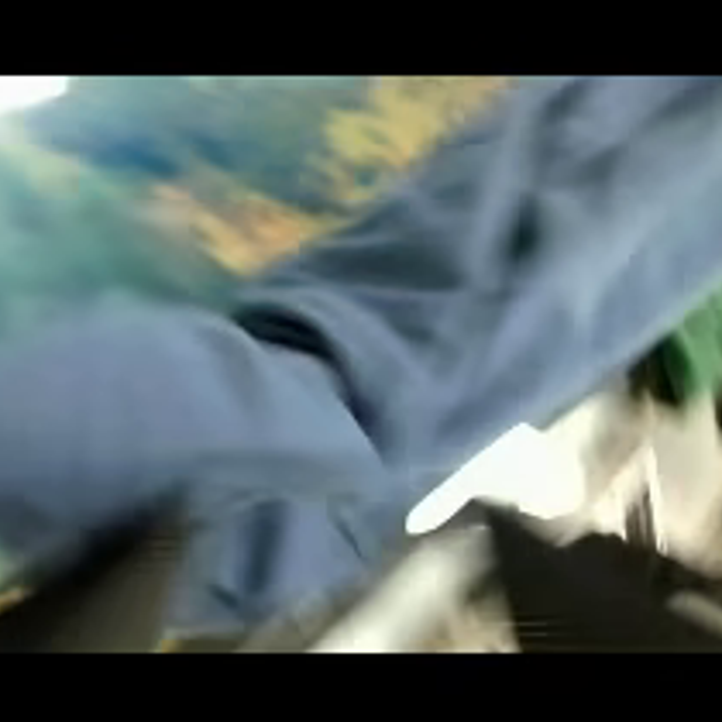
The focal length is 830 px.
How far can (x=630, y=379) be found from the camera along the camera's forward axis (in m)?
0.876

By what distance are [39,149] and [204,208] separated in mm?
98

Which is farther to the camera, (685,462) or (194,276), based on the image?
(685,462)

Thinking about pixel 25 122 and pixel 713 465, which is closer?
pixel 25 122

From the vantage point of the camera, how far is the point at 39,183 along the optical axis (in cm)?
39.0

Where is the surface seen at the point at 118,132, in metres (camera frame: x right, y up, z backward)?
(-0.124, 0.117, -0.421)

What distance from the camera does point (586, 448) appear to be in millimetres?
814

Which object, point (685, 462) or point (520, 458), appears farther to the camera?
point (685, 462)

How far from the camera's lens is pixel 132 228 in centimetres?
42.8

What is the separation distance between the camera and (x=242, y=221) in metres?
0.481

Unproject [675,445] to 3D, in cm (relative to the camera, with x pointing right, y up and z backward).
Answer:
(36.5, -9.8, -97.1)

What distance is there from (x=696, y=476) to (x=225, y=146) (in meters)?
0.781

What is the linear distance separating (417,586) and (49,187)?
381 millimetres

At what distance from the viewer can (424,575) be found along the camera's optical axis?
0.615 metres

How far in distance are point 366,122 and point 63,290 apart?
0.831ft

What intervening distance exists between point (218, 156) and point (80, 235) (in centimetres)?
10.1

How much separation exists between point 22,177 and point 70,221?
3.0 cm

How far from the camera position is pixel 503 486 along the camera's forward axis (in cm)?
70.4

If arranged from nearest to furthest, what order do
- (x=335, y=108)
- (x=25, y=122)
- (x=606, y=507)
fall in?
(x=25, y=122)
(x=335, y=108)
(x=606, y=507)

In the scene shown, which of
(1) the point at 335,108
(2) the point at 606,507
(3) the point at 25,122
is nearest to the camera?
(3) the point at 25,122

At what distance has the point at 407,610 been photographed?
59.9cm

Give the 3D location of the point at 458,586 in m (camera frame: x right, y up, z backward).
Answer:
(0.077, -0.178, -0.651)

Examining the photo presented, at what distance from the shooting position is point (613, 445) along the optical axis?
2.829ft
